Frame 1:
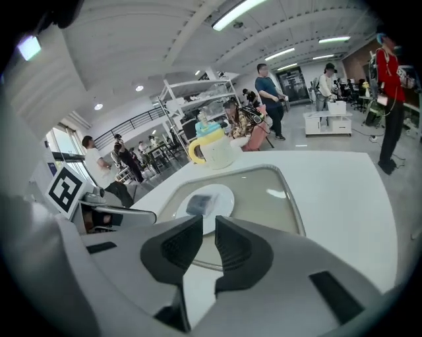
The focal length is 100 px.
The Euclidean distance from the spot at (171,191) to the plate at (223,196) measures 26 cm.
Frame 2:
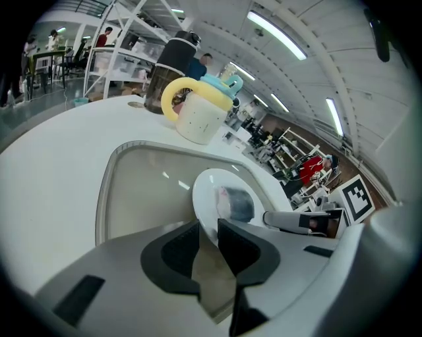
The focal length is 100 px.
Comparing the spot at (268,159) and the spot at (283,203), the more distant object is the spot at (268,159).
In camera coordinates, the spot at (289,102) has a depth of 323 cm.
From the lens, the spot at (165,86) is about 22 cm away.
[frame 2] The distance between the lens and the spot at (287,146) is 368 cm.
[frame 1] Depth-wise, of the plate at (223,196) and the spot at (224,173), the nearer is the plate at (223,196).
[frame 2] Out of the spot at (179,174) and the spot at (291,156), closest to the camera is the spot at (179,174).
